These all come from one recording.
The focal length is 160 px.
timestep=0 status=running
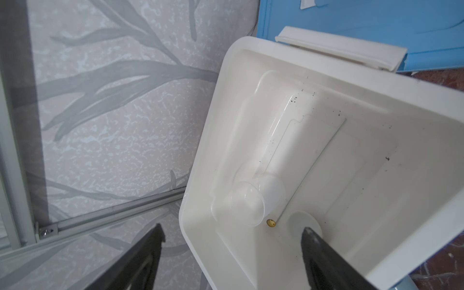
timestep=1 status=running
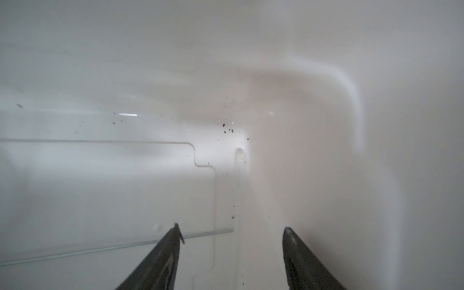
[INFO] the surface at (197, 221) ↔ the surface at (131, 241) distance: 5.4 centimetres
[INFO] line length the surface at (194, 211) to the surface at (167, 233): 6.4 centimetres
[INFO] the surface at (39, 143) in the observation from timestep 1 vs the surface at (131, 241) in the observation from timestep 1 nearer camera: The surface at (39, 143) in the observation from timestep 1
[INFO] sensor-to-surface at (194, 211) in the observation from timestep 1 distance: 15.0 centimetres
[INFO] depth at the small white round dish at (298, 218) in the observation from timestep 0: 31.2 centimetres
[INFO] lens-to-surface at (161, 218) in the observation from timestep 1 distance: 14.1 centimetres
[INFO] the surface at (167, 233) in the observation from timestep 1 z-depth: 8.6 centimetres
